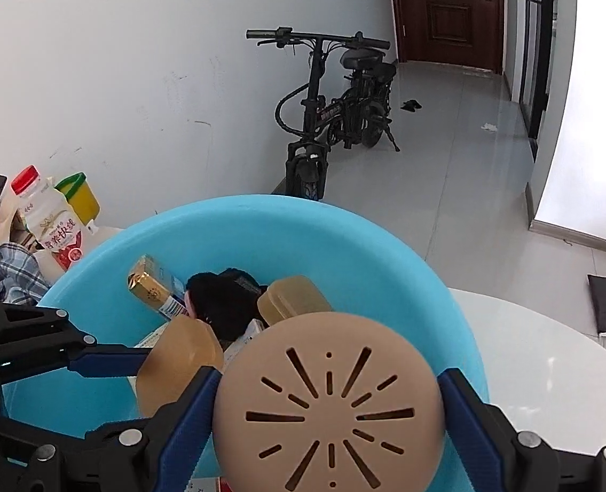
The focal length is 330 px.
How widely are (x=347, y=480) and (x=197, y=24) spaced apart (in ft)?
4.34

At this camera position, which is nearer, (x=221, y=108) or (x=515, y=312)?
(x=515, y=312)

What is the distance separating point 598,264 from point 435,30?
3.10 meters

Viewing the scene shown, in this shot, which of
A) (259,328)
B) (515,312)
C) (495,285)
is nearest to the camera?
(259,328)

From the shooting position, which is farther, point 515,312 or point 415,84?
point 415,84

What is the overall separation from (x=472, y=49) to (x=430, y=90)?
1.12 metres

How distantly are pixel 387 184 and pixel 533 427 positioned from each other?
1.57 m

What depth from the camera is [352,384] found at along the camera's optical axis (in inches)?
3.91

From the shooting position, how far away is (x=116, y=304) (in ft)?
0.80

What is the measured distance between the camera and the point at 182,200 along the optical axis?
1.14m

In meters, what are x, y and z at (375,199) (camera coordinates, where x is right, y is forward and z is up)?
(0.354, 1.583, 0.234)

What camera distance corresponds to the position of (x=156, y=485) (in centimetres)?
5.4

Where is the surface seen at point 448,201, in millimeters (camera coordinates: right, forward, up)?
(702, 1479, 231)

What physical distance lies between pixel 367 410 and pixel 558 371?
230mm

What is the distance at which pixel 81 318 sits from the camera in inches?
8.71

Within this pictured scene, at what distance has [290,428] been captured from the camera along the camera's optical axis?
0.297 feet

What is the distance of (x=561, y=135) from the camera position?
0.90 meters

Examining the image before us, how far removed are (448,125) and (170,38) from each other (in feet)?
6.08

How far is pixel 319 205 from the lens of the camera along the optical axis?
0.23 metres

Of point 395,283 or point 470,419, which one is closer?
point 470,419

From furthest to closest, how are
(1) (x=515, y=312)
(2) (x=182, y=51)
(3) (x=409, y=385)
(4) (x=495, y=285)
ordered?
(4) (x=495, y=285) > (2) (x=182, y=51) > (1) (x=515, y=312) > (3) (x=409, y=385)

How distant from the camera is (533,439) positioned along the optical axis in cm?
5.7

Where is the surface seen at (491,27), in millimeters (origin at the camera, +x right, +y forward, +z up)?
(1911, 2496, 2427)
